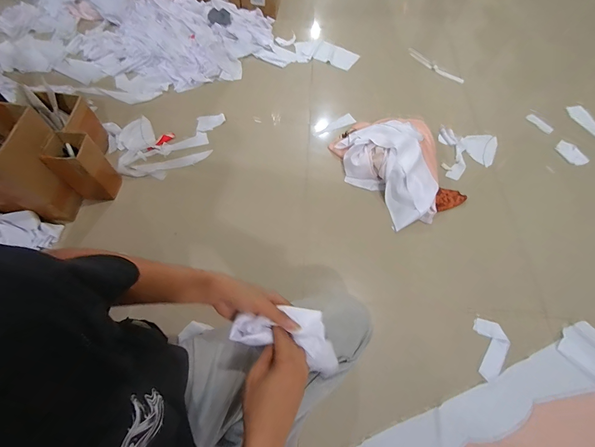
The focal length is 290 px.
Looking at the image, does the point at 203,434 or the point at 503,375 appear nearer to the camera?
the point at 203,434

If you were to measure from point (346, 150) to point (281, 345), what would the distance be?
653mm

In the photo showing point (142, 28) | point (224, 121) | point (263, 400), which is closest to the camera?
point (263, 400)

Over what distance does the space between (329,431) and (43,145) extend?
0.847 metres

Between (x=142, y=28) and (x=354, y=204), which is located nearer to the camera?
(x=354, y=204)

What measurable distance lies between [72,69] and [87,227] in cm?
65.5

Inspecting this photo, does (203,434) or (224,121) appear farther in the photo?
(224,121)

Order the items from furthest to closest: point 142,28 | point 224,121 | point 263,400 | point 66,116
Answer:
point 142,28
point 224,121
point 66,116
point 263,400

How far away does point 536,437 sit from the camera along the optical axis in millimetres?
586

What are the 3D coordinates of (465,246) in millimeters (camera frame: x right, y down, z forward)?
(468, 64, 820)

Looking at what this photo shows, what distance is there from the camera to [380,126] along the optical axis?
0.888 m

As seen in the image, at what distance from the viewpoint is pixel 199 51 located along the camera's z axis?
1.058 metres

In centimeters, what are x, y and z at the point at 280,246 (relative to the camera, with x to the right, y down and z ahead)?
(-4.3, 6.0, 75.3)

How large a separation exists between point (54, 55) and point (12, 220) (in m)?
0.690

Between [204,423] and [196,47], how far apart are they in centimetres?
114.5

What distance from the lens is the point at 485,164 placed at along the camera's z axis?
944 millimetres

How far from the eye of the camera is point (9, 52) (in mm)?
1026

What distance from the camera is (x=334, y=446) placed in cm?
55.5

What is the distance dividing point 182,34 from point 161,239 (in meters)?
0.824

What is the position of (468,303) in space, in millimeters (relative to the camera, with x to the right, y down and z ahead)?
(426, 200, 735)

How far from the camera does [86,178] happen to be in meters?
0.696

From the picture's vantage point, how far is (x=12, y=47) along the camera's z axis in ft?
3.398

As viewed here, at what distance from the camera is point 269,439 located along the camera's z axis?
1.089ft
